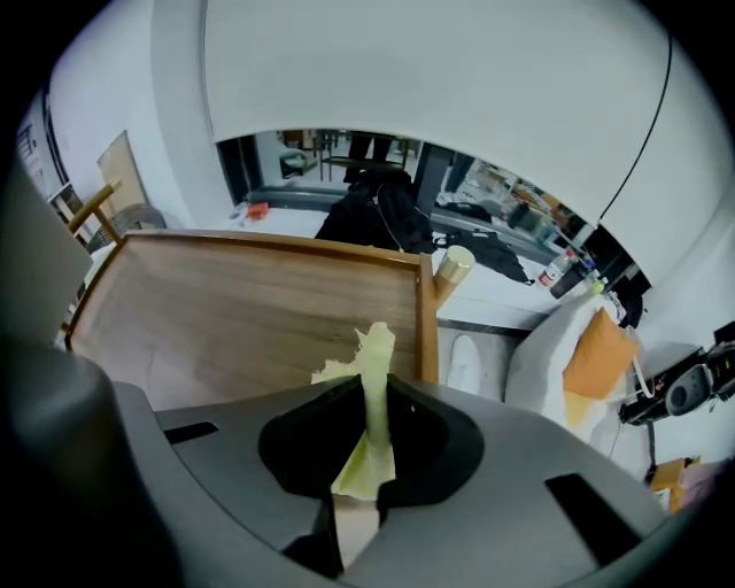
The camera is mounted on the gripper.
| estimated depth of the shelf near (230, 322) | 128 millimeters. |
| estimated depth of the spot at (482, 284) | 621 millimeters. |
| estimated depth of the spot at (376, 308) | 149 millimeters. |
